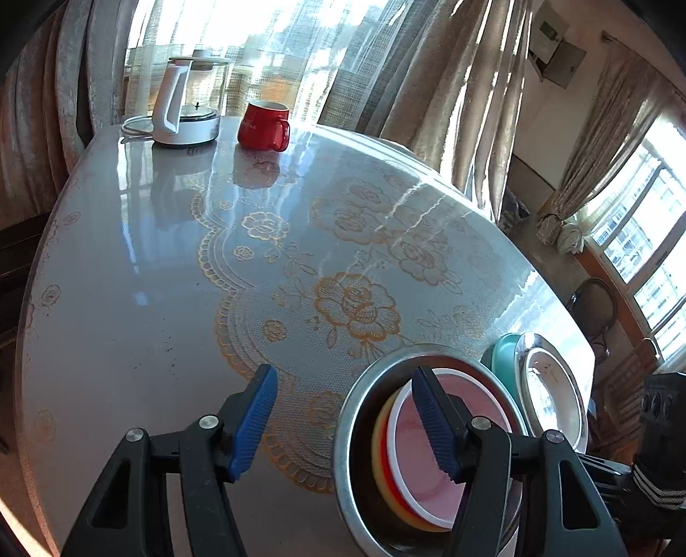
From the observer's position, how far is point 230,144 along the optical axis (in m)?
0.422

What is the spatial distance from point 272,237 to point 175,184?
0.550 feet

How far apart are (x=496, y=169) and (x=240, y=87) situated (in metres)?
1.330

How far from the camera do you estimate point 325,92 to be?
2.764 feet

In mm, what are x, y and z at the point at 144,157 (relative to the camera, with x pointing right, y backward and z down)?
(-317, -312, -202)

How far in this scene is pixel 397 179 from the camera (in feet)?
1.917

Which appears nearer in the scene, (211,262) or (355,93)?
(211,262)

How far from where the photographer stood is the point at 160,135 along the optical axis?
0.323 metres

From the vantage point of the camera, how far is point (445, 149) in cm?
92.8

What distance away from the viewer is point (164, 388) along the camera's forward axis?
14.5 centimetres

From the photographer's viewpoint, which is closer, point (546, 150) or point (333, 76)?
point (333, 76)

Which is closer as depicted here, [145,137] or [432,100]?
[145,137]

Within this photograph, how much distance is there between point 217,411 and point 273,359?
61 millimetres

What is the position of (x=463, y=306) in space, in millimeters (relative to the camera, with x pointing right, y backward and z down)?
(164, -340, 36)

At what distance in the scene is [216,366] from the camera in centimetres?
17.3

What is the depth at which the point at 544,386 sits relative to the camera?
267 mm

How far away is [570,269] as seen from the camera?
5.073 ft

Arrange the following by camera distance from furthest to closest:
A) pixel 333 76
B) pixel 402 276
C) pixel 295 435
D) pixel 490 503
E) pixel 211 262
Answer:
pixel 333 76 > pixel 402 276 > pixel 211 262 > pixel 295 435 > pixel 490 503

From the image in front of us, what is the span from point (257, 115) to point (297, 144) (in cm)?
14.4

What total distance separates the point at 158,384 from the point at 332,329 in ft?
0.502

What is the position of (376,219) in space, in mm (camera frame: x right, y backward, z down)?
(51, -405, -91)

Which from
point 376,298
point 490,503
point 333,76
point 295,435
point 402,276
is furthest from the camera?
point 333,76

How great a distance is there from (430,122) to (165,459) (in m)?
1.181
